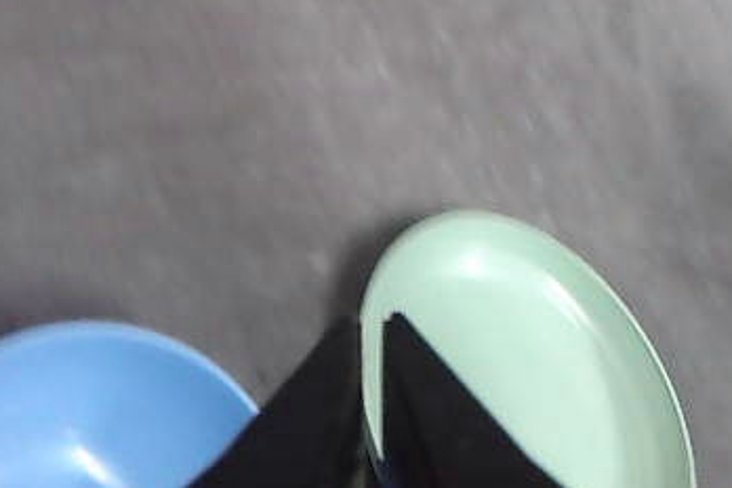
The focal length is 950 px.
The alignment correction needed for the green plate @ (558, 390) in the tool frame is 93 millimetres right and 229 millimetres down.
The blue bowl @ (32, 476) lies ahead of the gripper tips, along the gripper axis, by 166 millimetres.
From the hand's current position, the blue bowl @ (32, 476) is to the left.
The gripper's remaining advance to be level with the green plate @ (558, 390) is 300 millimetres.
